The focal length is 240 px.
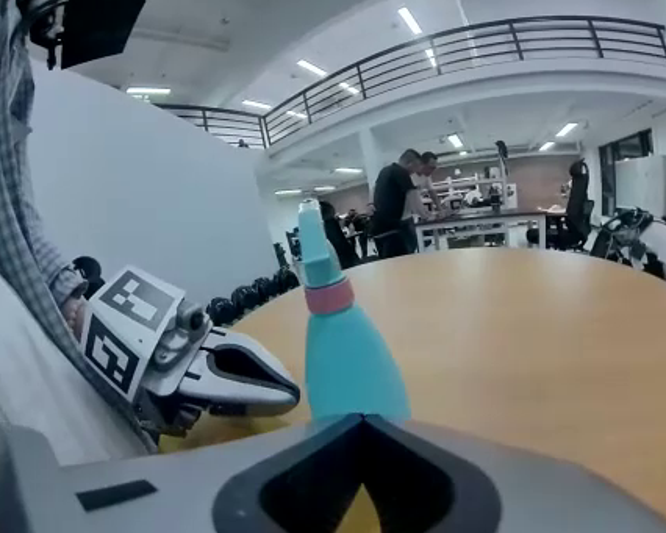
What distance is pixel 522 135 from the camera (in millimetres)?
3765

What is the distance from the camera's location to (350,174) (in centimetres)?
570.6

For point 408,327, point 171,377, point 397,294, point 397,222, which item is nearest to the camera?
point 171,377

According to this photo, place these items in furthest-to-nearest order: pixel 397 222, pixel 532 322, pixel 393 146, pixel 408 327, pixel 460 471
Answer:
pixel 393 146, pixel 397 222, pixel 408 327, pixel 532 322, pixel 460 471

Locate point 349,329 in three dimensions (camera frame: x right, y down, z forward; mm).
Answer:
(8, 31, 113)

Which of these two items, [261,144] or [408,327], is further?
[261,144]

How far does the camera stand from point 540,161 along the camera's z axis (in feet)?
12.836

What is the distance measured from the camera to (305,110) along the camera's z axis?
4644 millimetres

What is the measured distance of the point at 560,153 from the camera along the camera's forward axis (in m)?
3.618

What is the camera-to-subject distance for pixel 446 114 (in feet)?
11.693

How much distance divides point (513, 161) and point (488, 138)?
775 millimetres

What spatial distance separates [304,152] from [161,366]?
17.251 feet

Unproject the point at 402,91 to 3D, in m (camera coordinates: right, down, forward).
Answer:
(1.063, -2.956, 3.452)

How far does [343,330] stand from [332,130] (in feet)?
16.596

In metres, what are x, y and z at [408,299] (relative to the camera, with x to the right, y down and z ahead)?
(0.151, 0.064, 0.450)

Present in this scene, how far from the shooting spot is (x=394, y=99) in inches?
140.33

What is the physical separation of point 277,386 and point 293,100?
18.819 ft

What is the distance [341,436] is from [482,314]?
32.5 centimetres

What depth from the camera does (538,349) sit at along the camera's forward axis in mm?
189

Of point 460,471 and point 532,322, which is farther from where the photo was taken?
point 532,322

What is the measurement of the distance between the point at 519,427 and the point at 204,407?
0.254m

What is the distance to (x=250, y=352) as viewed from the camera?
0.713ft

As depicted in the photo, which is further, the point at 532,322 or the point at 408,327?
the point at 408,327
